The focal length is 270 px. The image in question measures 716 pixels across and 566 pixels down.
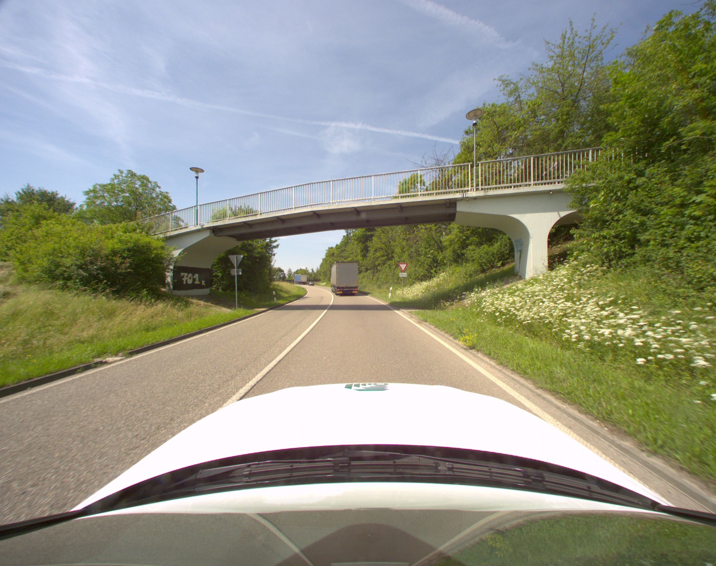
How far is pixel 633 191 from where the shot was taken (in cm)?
699

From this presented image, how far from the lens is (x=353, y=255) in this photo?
64.1 m

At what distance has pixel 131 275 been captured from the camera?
1245cm

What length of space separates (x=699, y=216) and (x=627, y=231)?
1.37 m

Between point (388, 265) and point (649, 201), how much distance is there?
3307cm

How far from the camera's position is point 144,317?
33.4 ft

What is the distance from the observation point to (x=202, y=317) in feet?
41.1

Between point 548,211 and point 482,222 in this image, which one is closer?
point 548,211

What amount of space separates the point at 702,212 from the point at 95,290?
18.4 metres

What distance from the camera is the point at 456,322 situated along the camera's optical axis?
8.75 m

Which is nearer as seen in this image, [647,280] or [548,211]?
[647,280]

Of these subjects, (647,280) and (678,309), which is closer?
(678,309)

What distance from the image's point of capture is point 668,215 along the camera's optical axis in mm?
5954

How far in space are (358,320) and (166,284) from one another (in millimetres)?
14250

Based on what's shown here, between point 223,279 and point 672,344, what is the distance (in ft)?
79.8

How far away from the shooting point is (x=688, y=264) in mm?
5181

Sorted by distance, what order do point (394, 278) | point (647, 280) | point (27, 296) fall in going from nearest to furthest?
point (647, 280) → point (27, 296) → point (394, 278)

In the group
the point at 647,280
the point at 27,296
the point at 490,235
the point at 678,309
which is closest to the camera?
the point at 678,309

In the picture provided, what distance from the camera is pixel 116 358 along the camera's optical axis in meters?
6.12

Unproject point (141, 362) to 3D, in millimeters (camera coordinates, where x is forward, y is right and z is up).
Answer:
(5671, -4686, -1696)

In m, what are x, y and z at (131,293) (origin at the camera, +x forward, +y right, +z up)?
(11.23, -9.72, -0.52)

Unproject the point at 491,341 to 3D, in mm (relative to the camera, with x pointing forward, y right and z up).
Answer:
(6066, 2911, -1339)

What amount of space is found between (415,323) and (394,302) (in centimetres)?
768
